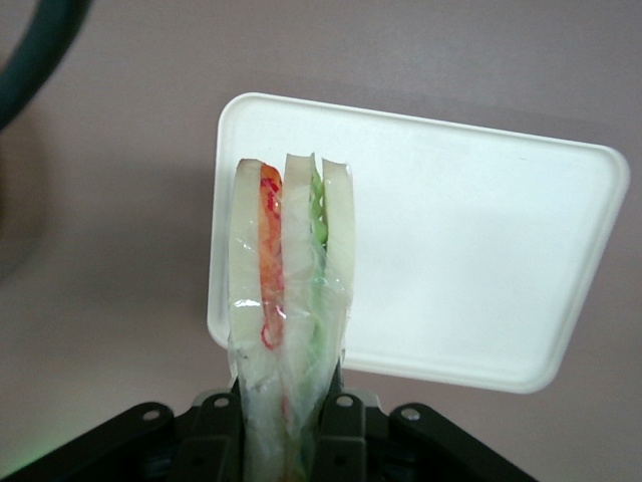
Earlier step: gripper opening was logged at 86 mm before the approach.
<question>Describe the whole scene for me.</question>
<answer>A black gripper is holding a clear-wrapped sandwich with red and green fillings over an empty white rectangular tray. The tray sits on a plain grey-brown surface. A dark green curved object pokes in at the top left corner.</answer>
<question>Camera distance of pixel (587, 410) in metres? Roughly is fine. Leave out the unit.</question>
<answer>0.45</answer>
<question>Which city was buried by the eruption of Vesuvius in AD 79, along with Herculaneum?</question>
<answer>Pompeii was buried by that eruption.</answer>
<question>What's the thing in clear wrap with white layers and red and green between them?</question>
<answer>a wrapped sandwich</answer>
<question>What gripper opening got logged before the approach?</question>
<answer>It was logged at 86 mm.</answer>
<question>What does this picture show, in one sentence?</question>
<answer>A black gripper holds a plastic-wrapped sandwich in front of a white tray on a greyish surface.</answer>
